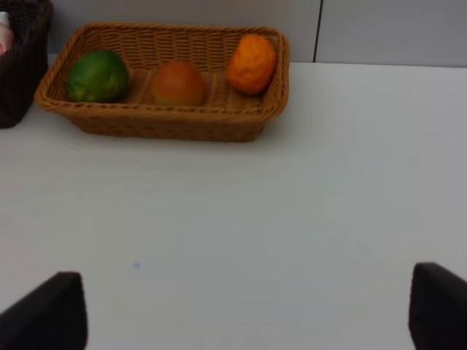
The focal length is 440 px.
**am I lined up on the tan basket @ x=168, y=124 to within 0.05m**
No.

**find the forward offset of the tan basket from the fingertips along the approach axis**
About 0.411m.

